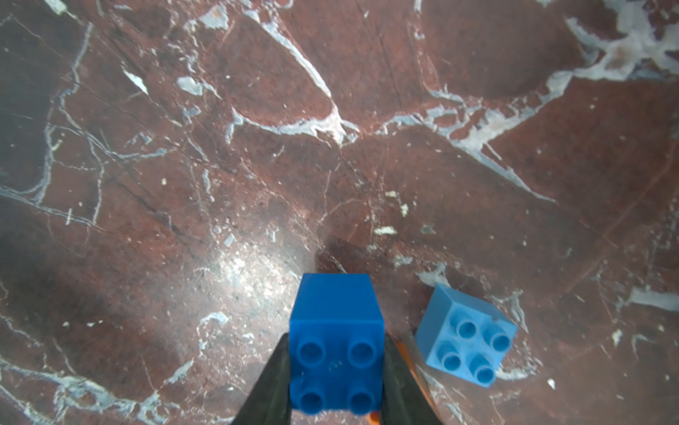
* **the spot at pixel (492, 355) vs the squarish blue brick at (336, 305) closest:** The squarish blue brick at (336, 305).
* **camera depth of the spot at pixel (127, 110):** 0.121 m.
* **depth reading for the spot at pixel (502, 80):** 0.112 m.
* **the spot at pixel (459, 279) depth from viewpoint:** 0.126 m.
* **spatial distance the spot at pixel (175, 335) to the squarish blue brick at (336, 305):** 0.110 m.
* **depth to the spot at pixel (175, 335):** 0.137 m.
